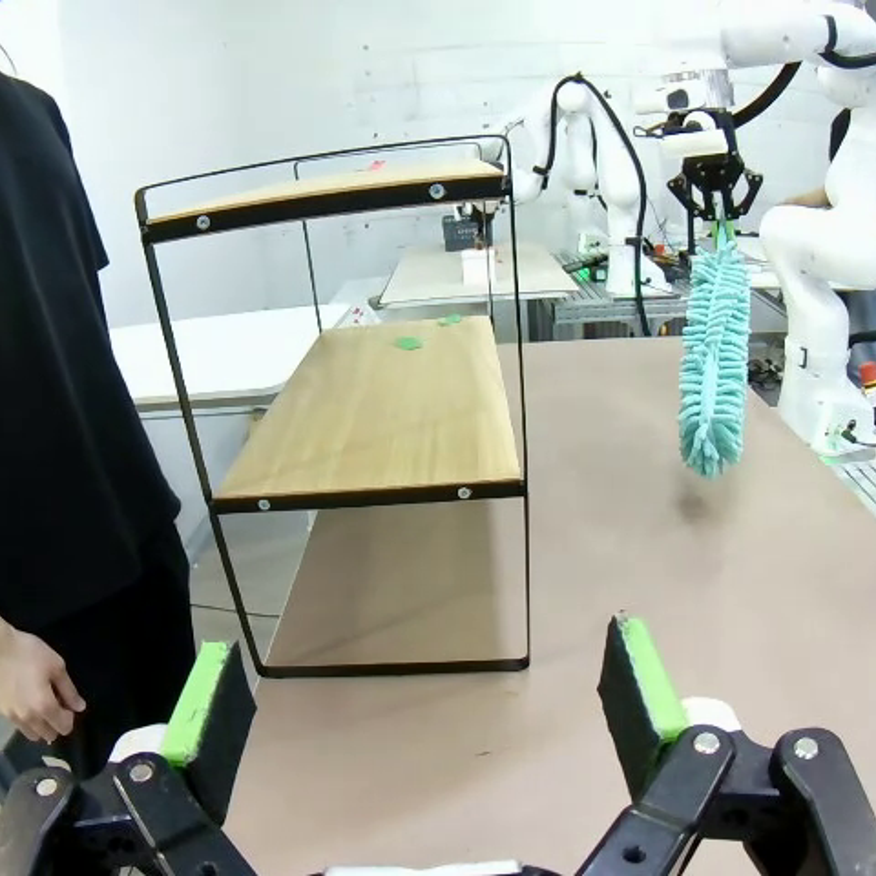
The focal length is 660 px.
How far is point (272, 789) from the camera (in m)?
0.39
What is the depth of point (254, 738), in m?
0.43
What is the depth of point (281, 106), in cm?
308.0
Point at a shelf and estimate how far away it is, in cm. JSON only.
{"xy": [373, 411], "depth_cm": 51.7}
